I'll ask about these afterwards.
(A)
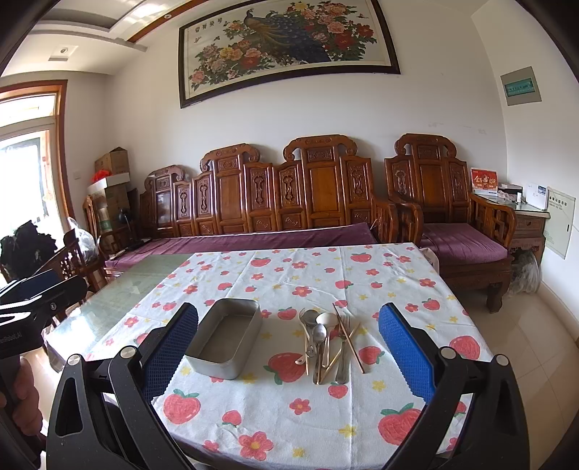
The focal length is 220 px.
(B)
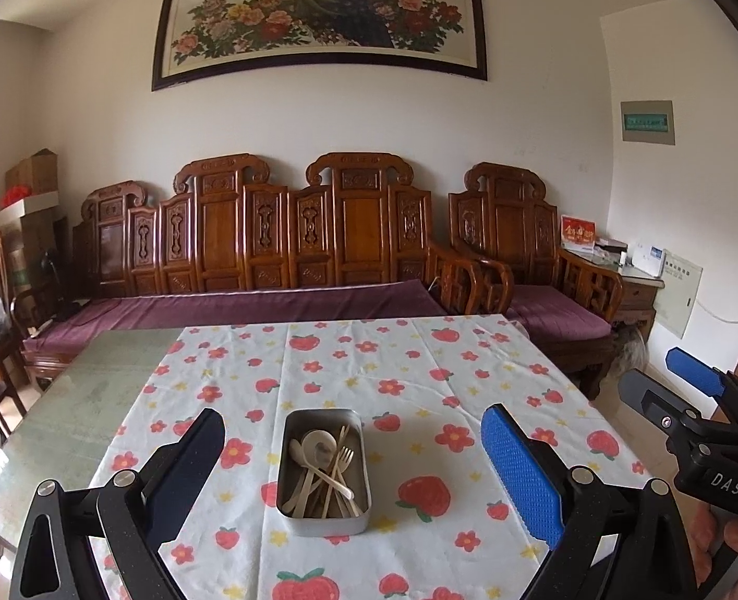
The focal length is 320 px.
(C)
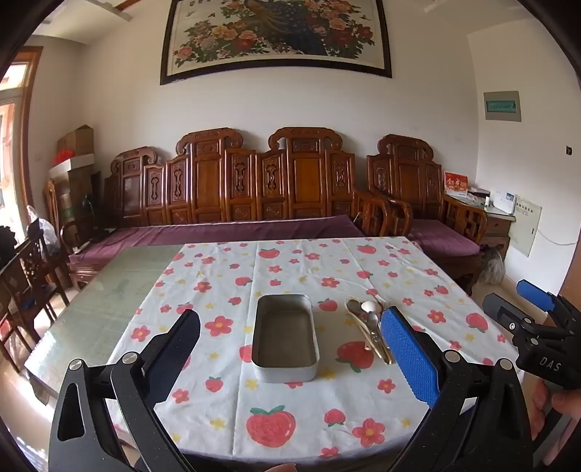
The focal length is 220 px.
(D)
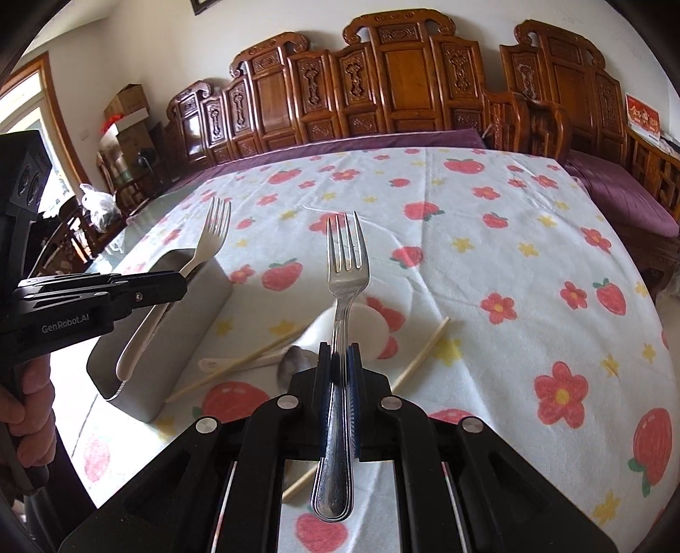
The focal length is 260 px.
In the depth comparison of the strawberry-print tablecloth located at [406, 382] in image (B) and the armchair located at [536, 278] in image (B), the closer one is the strawberry-print tablecloth.
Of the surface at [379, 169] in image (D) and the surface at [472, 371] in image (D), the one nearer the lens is the surface at [472, 371] in image (D).
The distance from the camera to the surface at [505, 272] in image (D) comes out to 22.5 centimeters.
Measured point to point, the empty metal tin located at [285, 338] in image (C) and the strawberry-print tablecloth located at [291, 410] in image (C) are 17.8 centimeters apart.
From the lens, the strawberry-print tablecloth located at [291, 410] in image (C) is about 29.3 centimeters away.
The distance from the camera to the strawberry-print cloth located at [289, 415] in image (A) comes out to 28.6 centimeters.
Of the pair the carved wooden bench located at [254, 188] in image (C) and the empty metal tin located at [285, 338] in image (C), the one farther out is the carved wooden bench.
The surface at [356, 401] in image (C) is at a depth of 30.2 centimeters.
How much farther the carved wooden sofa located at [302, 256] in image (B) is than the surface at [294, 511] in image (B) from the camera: 115.7 centimeters.
